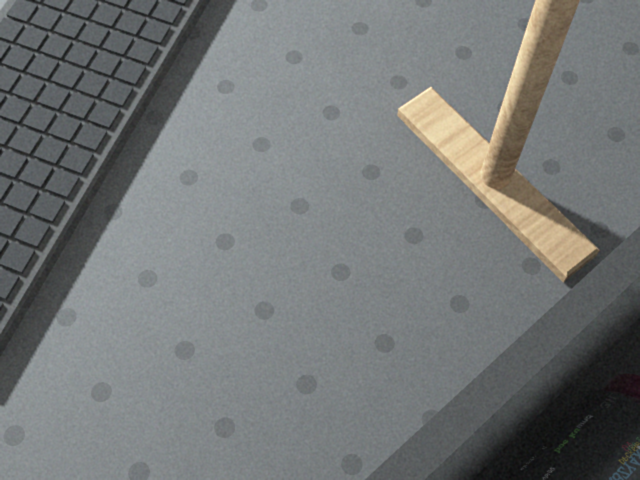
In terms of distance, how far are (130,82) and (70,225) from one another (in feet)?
0.365

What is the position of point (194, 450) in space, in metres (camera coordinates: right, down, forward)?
(-0.072, 0.121, 0.541)

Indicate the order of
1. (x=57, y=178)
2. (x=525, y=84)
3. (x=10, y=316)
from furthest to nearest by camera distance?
(x=57, y=178), (x=10, y=316), (x=525, y=84)

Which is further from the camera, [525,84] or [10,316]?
[10,316]

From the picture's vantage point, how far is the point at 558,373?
16.42 inches

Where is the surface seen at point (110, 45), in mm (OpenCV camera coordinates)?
(-145, -135, 651)

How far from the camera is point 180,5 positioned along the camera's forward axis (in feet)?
2.204

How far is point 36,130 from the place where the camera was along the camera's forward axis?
62.2 cm

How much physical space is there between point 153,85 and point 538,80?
27.0 centimetres

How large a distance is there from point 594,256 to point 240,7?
309mm

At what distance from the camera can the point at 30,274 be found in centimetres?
57.5

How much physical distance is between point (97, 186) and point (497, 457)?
11.93 inches

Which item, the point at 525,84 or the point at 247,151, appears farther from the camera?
the point at 247,151

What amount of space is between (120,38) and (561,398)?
0.379 m

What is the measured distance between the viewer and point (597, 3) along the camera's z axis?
696mm

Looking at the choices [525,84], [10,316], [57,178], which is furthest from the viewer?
[57,178]

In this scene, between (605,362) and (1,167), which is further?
(1,167)

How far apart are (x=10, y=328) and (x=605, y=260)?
362 millimetres

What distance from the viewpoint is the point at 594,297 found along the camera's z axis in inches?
13.70

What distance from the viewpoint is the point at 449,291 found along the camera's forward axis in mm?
589

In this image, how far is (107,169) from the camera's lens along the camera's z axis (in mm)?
618

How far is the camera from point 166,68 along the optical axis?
2.149ft

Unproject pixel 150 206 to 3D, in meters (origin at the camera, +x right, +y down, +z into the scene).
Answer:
(-0.111, -0.022, 0.613)
